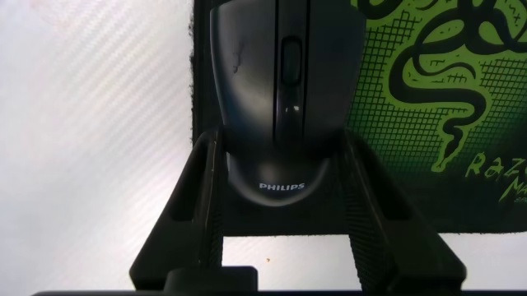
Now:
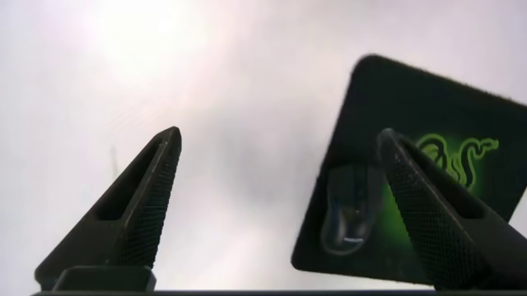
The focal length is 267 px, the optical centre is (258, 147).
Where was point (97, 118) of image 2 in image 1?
out of view
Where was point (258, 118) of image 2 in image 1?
[141, 15]
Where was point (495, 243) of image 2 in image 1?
on the gripper
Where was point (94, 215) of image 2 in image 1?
on the gripper
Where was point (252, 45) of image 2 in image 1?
out of view
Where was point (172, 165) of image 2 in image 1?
on the gripper
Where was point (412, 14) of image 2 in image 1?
out of view
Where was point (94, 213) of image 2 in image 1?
on the gripper
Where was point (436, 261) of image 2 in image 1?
on the gripper
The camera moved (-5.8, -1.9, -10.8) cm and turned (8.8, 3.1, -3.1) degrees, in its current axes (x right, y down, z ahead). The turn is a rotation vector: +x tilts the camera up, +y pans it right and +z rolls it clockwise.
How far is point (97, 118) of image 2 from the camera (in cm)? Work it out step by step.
Match in image 1: out of view, so can't triangulate
Depth by eye ≈ 21.4 cm
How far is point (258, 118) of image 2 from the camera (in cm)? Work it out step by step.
Match in image 1: (141, 15)
Lens distortion: small
Corrected for the turn = (141, 15) rotated by (-8.8, -3.1, 3.1) degrees = (137, 54)
Shift in x = 137 − 258 = -121 px
Pixels from centre = 137 − 258 = -121 px
Depth = (focal length × move right − pixels from centre × move ahead) ÷ shift = (267 × (-5.8) − (-121) × (-10.8)) ÷ (-121) = (-1548.6 − 1306.8) ÷ (-121) = -2855.4 ÷ (-121) = 23.6 cm
